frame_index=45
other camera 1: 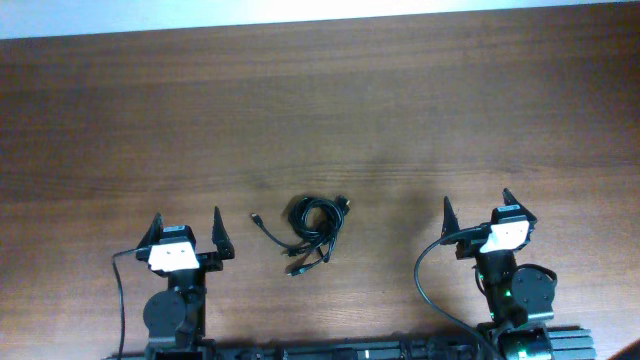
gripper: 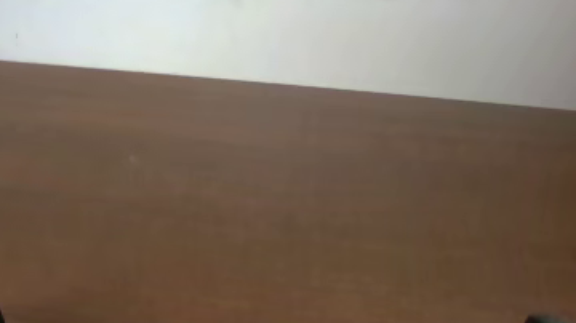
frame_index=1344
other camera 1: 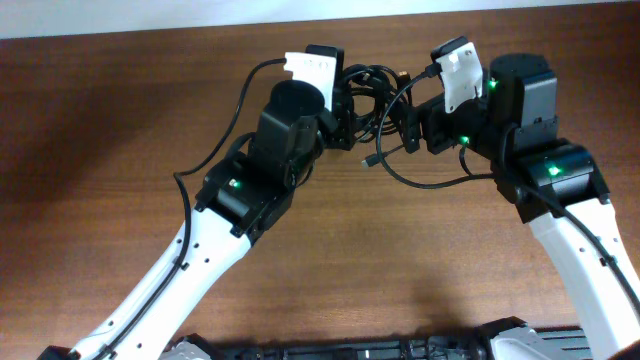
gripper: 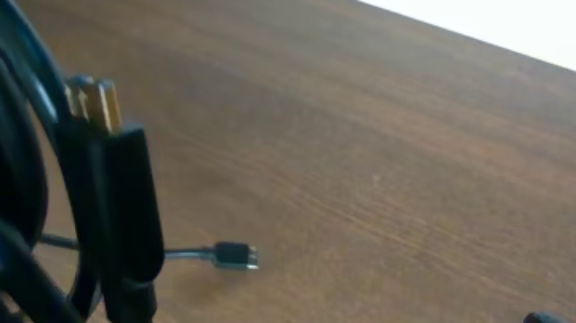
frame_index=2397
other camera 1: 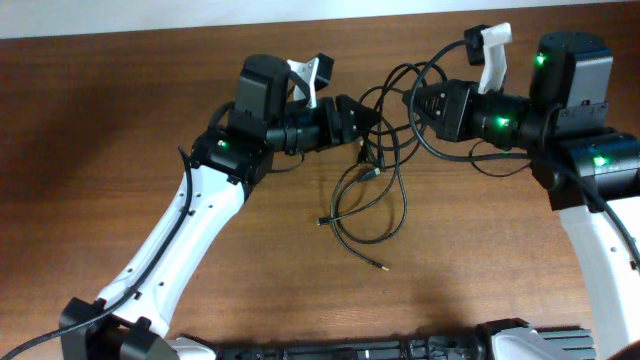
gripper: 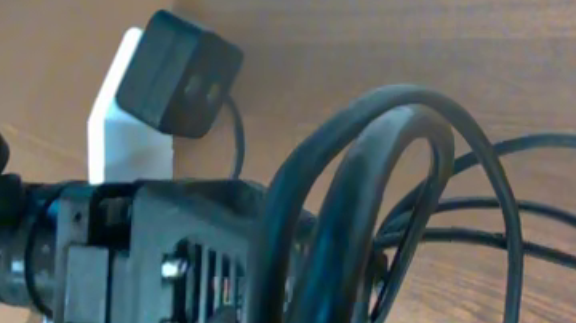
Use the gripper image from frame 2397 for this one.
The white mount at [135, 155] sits 205 mm from the camera.
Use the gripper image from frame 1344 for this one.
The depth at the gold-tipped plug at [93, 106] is 88 mm.
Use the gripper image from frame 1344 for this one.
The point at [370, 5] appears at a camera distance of 564 mm.
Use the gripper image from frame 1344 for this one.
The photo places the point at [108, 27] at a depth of 561 mm.
